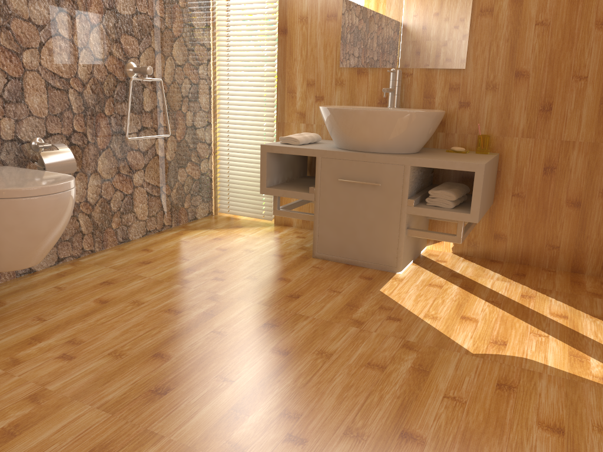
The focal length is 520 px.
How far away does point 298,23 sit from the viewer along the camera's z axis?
120 inches

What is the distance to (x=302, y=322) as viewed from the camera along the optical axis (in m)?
1.99

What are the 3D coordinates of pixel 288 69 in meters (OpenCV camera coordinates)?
(-0.08, -0.94, 3.13)

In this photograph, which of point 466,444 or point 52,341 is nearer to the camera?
point 466,444

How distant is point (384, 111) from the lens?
2393 mm

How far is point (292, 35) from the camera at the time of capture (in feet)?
10.1

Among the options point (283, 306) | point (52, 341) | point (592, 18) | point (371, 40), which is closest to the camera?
point (52, 341)

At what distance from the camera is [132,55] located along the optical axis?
8.91 ft

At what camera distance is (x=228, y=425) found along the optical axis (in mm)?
1372

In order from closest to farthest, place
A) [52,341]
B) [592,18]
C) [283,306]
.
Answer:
1. [52,341]
2. [283,306]
3. [592,18]

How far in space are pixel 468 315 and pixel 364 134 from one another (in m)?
0.96

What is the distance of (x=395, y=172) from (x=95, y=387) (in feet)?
5.16

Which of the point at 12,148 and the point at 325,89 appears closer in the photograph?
the point at 12,148

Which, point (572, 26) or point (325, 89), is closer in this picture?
point (572, 26)

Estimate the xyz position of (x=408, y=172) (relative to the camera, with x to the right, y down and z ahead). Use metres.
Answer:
(0.50, -0.25, 2.42)

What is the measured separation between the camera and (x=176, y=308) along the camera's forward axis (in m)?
2.08

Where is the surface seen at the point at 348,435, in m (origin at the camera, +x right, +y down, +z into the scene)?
(0.12, 0.54, 1.35)

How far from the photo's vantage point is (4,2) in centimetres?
208

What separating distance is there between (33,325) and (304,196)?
4.51 ft

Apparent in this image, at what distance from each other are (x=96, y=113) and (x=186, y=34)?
0.82 m

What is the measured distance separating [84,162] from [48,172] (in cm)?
50

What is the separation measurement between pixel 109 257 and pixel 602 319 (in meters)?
2.27

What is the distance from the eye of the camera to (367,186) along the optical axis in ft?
8.31
